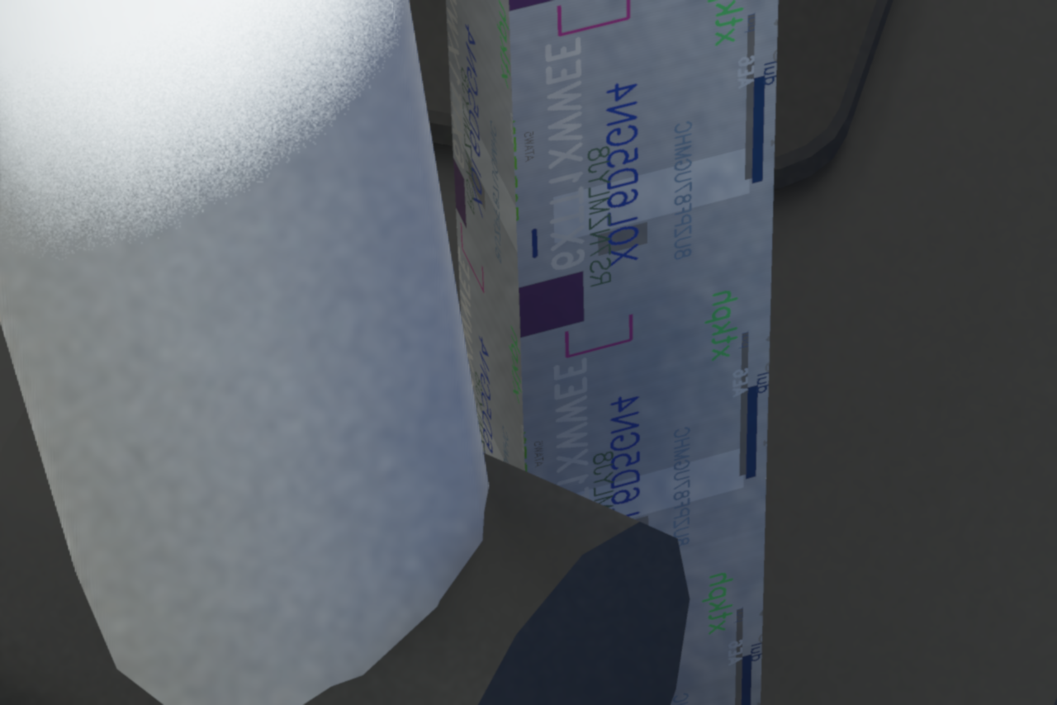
### distance from camera to the surface at x=492, y=440? Tell me briefly.
30.9 inches.

### What's the range from the camera to the surface at x=368, y=698? Tell me briefly.
Somewhere near 25.8 inches.

### Please compare the surface at x=795, y=106 and the surface at x=703, y=262 and say which is nearer to the camera. Tell me briefly.
Looks like the surface at x=703, y=262.

